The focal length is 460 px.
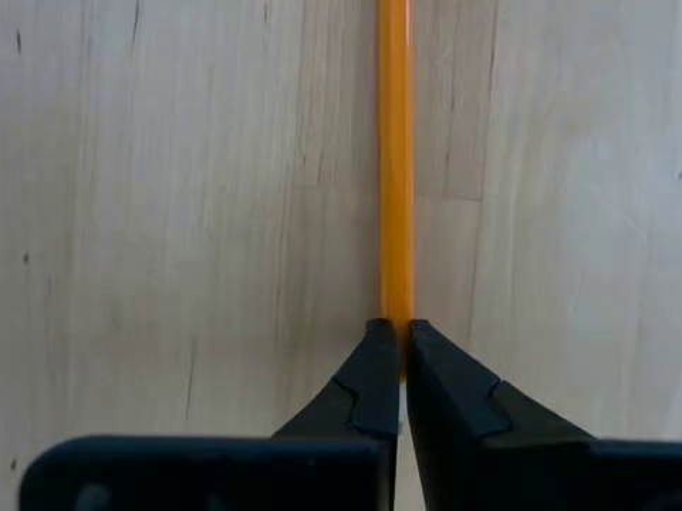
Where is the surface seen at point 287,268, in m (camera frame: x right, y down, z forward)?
(-0.011, 0.003, 0.092)

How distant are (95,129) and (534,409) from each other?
0.090 metres

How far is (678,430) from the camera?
0.370ft

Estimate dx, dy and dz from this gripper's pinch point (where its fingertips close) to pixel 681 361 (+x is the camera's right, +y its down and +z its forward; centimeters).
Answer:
(7.2, 0.5, 0.1)

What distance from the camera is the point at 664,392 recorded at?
4.36 inches

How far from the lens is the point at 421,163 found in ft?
0.302

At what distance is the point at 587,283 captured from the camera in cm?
10.2

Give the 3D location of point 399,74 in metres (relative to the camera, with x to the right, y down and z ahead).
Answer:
(0.011, -0.035, 0.089)

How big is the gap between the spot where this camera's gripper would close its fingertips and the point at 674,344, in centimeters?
7.0

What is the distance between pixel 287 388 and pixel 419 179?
51 millimetres

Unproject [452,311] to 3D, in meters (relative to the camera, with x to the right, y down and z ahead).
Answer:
(0.024, 0.012, 0.097)

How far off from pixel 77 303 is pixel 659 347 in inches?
5.14

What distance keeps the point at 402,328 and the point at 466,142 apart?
0.040 meters

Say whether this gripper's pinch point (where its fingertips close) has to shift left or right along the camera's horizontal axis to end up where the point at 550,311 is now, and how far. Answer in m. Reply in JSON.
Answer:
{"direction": "right", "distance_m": 0.036}

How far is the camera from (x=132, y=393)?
94mm

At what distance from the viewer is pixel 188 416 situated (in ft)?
0.314

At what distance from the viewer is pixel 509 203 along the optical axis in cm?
9.6

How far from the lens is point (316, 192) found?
0.090 meters

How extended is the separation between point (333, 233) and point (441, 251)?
23 mm

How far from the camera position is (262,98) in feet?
0.286
